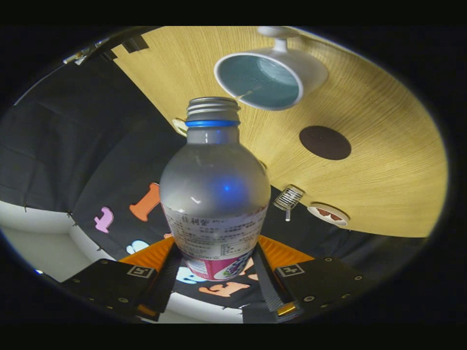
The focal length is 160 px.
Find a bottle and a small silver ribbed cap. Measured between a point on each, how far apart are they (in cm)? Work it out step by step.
Bottle: at (214, 183), depth ≈ 7.3 cm
Small silver ribbed cap: at (208, 108), depth ≈ 7.3 cm
Offset in the image plane ≈ 4.3 cm
Depth offset = 7.3 - 7.3 = 0.0 cm
Total distance = sqrt(offset in the image plane^2 + depth offset^2) = sqrt(4.3^2 + 0.0^2) = 4.3 cm
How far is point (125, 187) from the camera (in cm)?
66.4
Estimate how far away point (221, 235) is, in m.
0.08
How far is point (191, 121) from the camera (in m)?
0.08
